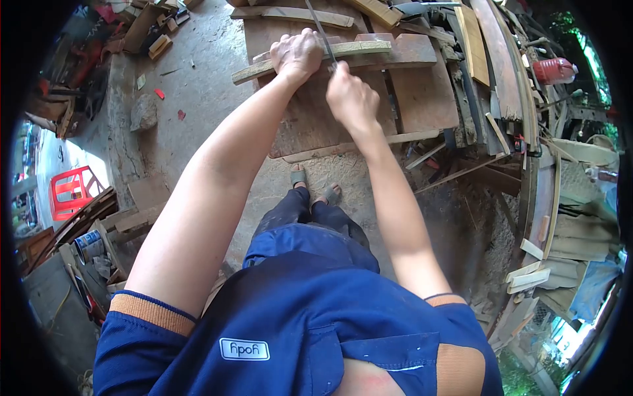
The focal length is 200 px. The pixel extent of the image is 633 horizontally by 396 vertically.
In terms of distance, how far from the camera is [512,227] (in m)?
0.99

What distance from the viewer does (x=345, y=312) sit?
0.16 metres

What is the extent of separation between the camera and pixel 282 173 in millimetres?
1229

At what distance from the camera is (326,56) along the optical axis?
1.034 ft

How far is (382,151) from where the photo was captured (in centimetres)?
27.9

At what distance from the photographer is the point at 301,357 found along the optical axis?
0.12 metres

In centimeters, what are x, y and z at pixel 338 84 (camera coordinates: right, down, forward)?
(2.4, -18.2, 28.3)

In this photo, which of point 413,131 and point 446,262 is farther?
point 446,262

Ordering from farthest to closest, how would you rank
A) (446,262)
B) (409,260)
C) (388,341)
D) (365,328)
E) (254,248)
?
(446,262)
(254,248)
(409,260)
(365,328)
(388,341)

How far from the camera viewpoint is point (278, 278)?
195 mm

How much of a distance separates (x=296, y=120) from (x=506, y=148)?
2.155 ft

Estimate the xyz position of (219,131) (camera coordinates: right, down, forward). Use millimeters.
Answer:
(-101, -67, 173)

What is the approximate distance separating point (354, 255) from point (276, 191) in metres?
0.93

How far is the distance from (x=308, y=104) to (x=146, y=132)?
1.49 meters

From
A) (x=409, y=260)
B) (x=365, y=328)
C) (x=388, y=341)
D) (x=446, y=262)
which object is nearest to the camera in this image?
(x=388, y=341)

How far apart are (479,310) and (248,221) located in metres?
2.98

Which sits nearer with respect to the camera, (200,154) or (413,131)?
(200,154)

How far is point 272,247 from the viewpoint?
37.6 centimetres

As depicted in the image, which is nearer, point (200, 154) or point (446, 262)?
point (200, 154)

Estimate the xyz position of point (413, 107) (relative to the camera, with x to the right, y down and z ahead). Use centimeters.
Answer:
(20.3, -20.6, 38.6)

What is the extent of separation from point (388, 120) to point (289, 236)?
12.44 inches

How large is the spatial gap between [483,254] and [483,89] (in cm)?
175.5

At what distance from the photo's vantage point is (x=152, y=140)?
42.03 inches
